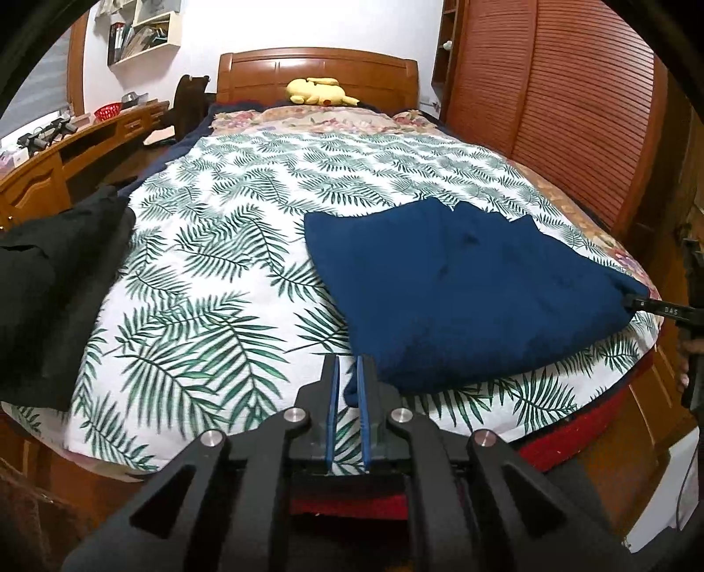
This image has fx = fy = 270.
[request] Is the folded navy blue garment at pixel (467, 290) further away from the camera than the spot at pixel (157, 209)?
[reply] nope
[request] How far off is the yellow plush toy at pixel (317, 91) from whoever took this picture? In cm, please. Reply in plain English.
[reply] Looking through the camera, the yellow plush toy at pixel (317, 91) is about 135.0 centimeters away.
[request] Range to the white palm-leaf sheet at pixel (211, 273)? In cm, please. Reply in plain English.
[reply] The depth at the white palm-leaf sheet at pixel (211, 273) is 30.9 centimeters.
